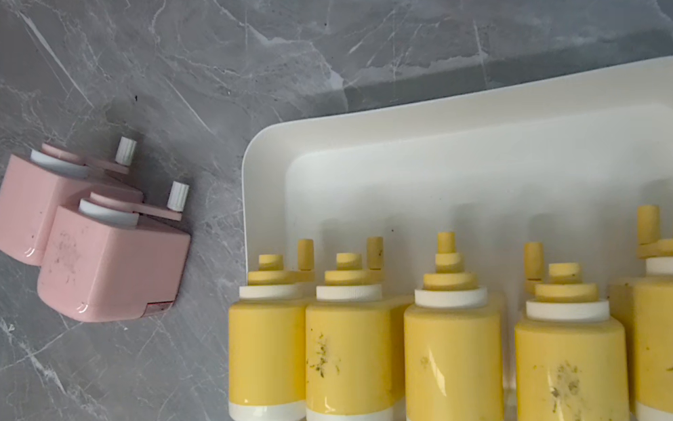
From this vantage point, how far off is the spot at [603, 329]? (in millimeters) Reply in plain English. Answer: Somewhere near 177 mm.
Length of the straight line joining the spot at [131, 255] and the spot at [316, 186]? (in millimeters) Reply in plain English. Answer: Best guess: 131 mm.
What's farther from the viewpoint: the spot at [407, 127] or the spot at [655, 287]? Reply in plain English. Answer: The spot at [407, 127].
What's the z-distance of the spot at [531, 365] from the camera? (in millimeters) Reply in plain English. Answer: That's 186 mm.
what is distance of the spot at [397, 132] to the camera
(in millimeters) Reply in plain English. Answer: I'd estimate 296 mm.
